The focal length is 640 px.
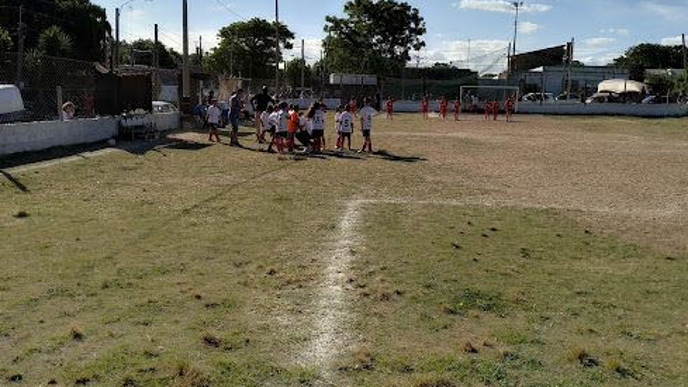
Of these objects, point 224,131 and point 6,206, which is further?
point 224,131

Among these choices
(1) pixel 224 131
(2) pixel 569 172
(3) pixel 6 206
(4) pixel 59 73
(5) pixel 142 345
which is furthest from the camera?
(1) pixel 224 131

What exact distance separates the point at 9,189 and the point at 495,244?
27.3 ft

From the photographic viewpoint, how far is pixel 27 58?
21423 mm

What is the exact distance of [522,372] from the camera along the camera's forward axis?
4611mm

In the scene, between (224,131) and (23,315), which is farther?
(224,131)

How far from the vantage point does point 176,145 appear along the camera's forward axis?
19.1m

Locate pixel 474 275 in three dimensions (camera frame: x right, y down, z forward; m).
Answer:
(1.42, 0.88, 6.93)

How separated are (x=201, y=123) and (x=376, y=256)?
1978 centimetres

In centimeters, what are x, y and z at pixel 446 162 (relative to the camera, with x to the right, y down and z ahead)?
(277, -84, 1713)

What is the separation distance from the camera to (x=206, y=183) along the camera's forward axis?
41.4 ft

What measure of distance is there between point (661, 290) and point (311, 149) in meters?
12.8

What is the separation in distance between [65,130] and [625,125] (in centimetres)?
2867

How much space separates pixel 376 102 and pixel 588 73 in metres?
32.0

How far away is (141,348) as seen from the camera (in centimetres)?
479

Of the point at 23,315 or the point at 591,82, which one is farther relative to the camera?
the point at 591,82

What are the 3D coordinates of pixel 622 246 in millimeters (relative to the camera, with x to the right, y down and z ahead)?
(3678, 705, 8385)

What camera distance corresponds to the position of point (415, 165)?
16.4 metres

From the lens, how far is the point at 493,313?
582cm

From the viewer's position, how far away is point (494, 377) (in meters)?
4.51

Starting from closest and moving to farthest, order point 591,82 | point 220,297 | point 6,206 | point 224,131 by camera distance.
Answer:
point 220,297 → point 6,206 → point 224,131 → point 591,82

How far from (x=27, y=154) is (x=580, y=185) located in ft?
41.5

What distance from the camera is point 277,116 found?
1801 centimetres
